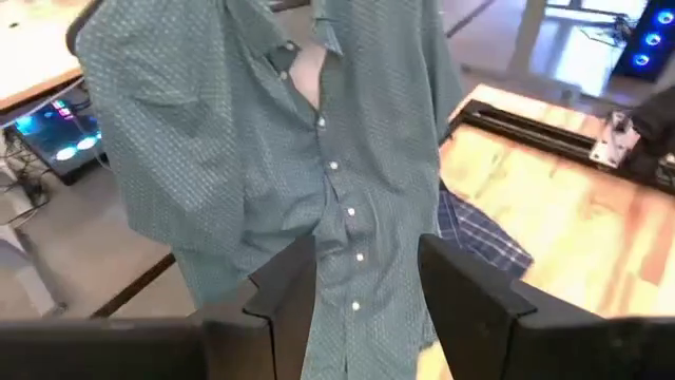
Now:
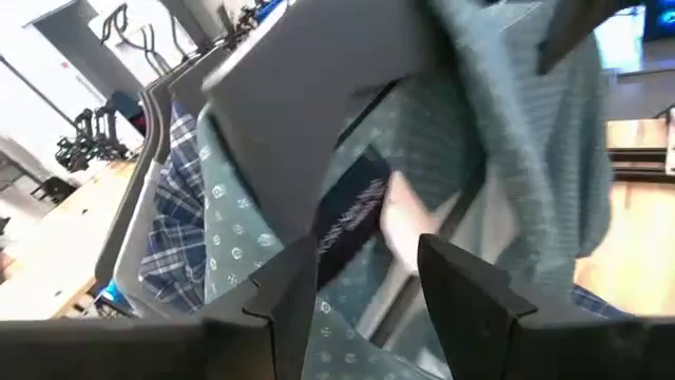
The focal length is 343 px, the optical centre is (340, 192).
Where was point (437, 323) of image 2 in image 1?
on the gripper
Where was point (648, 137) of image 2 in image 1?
[587, 129]
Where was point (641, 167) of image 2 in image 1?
[575, 150]
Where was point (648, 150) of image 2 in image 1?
[584, 138]
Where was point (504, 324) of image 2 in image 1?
on the gripper
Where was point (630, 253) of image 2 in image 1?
[539, 209]
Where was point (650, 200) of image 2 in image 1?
[570, 176]
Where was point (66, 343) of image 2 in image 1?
on the gripper
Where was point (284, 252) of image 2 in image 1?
on the gripper
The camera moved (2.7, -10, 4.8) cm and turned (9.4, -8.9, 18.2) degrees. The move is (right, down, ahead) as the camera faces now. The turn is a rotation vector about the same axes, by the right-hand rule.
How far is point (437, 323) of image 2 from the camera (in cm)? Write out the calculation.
Same point in image 1: it moves with the camera, so can't triangulate
Depth ≈ 9.1 cm
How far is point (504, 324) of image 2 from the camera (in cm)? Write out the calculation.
Same point in image 1: it moves with the camera, so can't triangulate
Depth ≈ 6.1 cm
